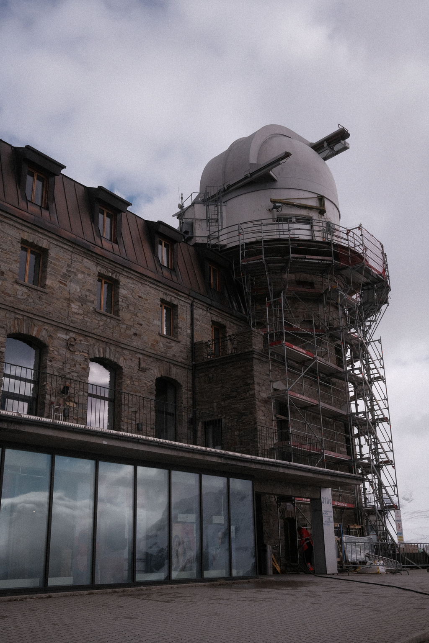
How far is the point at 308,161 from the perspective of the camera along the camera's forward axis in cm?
2881

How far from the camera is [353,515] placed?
965 inches

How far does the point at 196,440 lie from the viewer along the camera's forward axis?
20656 mm

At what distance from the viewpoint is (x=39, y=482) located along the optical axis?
461 inches

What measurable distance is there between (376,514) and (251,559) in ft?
29.6

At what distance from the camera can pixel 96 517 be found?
12.4 meters

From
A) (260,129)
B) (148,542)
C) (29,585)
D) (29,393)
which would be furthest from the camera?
(260,129)

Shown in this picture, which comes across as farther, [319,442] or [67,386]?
[319,442]

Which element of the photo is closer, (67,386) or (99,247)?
(67,386)

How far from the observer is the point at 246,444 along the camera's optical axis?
1998 centimetres

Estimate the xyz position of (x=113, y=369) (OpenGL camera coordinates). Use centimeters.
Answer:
(-316, -152, -1930)

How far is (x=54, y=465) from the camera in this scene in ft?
39.3

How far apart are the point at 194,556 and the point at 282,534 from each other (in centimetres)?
729

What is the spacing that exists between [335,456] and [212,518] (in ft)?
29.2

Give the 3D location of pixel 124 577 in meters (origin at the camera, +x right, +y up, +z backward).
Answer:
(-1.85, -5.27, -12.64)

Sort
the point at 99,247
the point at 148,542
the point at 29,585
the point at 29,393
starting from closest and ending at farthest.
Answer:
the point at 29,585 → the point at 148,542 → the point at 29,393 → the point at 99,247

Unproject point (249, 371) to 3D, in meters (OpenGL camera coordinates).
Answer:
(1.19, -1.70, -20.92)

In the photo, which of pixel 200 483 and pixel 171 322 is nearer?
pixel 200 483

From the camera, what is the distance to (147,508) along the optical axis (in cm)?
1348

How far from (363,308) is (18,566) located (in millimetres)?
20516

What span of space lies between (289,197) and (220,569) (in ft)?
57.3

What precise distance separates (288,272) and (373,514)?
10.3 m

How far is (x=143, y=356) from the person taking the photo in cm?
2006
